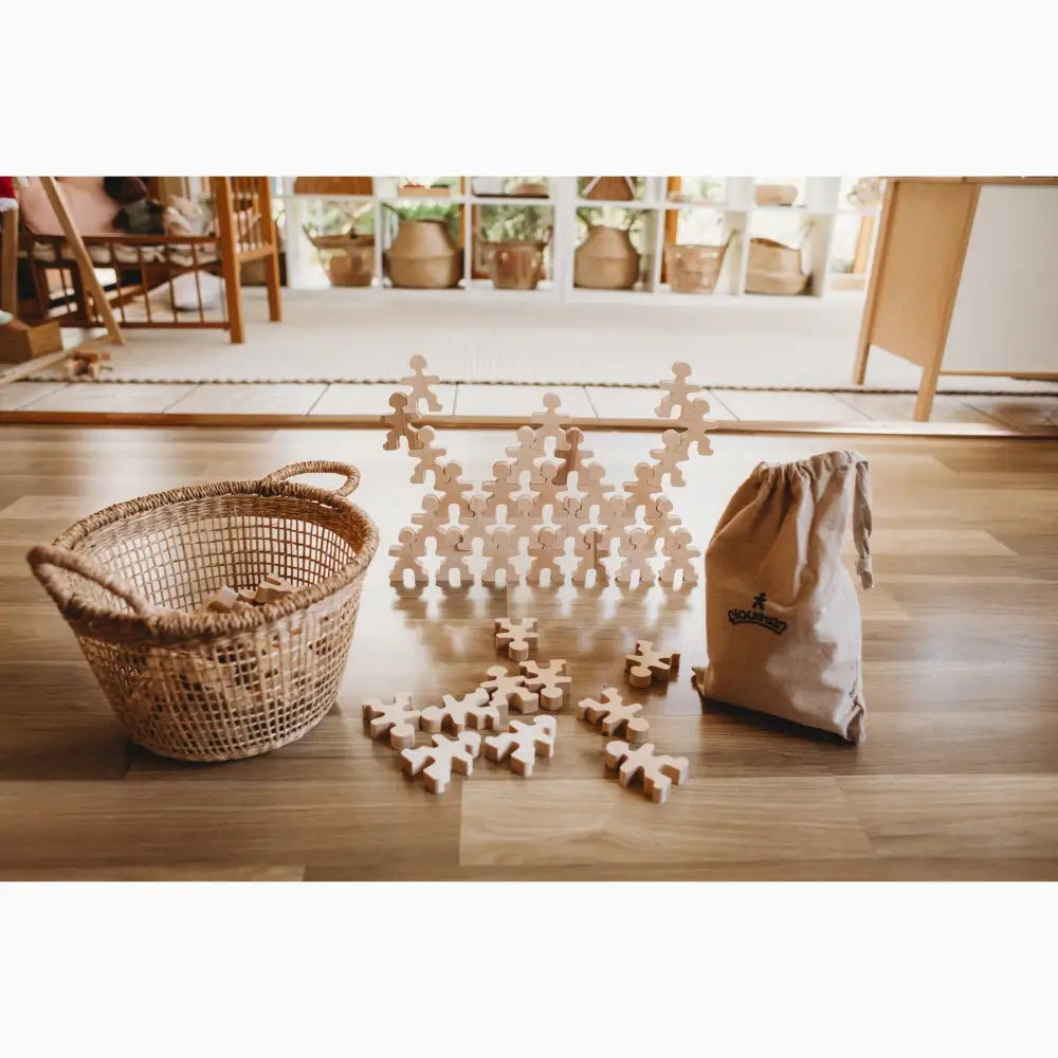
1. I want to know how far the drawstring cord on bag seen at (862,523) is from the camera. Give it in feet. Just the number.
4.2
2. how far away is the scattered wooden figure seen at (461,713) from the camera in this shot
Give it in feet. Just the number.
4.3
3. Give me the range from the camera to the beige drawstring bag seen at (790,594). Give it in feet. Just the number.
4.1
4. distance camera point (83,779)
Give it in feet. Just the number.
4.0
5. Looking at this photo, what's the depth of point (517,597), in feet? Just the number.
5.1
